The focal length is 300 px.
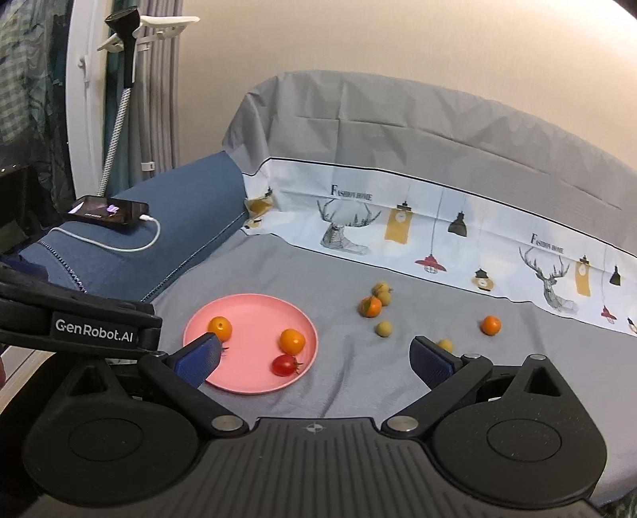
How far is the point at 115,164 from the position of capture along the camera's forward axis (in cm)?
78.0

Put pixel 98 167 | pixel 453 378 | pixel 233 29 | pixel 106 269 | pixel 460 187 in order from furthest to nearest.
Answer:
pixel 98 167
pixel 233 29
pixel 460 187
pixel 106 269
pixel 453 378

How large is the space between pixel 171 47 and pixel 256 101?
53.3 cm

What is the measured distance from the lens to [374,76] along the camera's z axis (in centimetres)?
68.1

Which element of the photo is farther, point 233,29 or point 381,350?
point 233,29

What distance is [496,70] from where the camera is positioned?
61.0 cm

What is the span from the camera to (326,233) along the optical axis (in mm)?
749

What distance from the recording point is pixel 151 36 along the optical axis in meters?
0.57

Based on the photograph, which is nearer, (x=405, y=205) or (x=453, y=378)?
(x=453, y=378)

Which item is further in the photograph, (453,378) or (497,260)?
(497,260)

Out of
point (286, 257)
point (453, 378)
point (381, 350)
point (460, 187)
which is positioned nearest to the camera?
point (453, 378)

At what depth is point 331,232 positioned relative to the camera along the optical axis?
0.75 metres

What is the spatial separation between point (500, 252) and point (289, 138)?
2.164 ft

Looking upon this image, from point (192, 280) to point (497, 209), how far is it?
2.561ft

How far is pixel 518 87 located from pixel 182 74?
1.20 meters

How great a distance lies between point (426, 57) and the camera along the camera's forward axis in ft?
2.18

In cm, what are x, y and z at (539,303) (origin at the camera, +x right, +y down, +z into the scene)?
(55.7, 9.0, 58.8)

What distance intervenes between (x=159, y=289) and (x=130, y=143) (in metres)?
0.65

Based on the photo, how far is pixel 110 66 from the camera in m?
0.66

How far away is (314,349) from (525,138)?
0.78 meters

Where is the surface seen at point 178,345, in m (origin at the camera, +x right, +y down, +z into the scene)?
(-0.207, 0.116, 0.405)

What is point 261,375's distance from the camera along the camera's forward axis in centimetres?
38.9

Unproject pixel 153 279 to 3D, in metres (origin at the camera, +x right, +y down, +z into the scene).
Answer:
(-0.276, 0.020, 0.454)
